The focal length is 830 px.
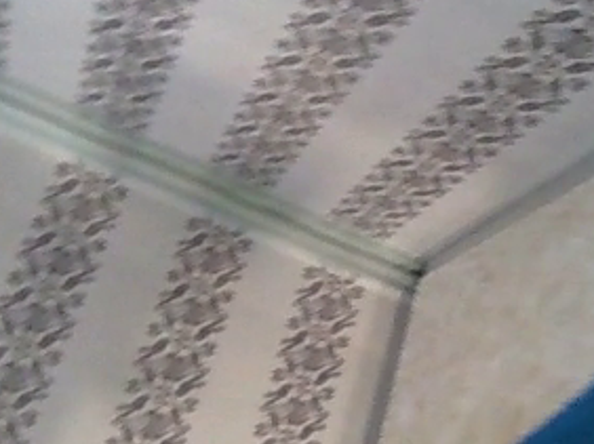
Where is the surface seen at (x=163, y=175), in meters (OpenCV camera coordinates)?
(-0.132, -0.044, 0.861)

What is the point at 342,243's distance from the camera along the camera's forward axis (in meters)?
0.897

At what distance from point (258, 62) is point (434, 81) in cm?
14.6

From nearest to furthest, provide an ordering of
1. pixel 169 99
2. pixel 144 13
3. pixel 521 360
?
pixel 521 360, pixel 144 13, pixel 169 99

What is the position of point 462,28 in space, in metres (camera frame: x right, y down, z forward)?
(0.115, -0.132, 0.585)

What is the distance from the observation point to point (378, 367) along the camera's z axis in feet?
2.909

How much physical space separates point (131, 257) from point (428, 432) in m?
0.344

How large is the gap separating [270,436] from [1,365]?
0.262 m

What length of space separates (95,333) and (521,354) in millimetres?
414

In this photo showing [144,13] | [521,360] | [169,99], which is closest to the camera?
[521,360]

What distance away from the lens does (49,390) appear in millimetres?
771

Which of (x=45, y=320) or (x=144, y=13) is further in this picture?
(x=45, y=320)

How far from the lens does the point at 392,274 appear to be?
90.7 centimetres

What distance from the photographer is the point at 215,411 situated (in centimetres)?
81.5

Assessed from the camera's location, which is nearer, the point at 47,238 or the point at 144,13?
the point at 144,13

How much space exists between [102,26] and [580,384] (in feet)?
1.549

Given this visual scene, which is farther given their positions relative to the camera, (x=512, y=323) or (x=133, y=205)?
(x=133, y=205)

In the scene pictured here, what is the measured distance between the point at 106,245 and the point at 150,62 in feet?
0.638

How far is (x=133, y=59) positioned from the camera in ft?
2.436

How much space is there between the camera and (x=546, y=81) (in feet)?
1.970

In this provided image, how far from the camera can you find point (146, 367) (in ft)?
2.648

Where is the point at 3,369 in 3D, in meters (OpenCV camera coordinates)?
(-0.265, 0.135, 0.765)

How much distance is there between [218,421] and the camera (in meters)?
0.812
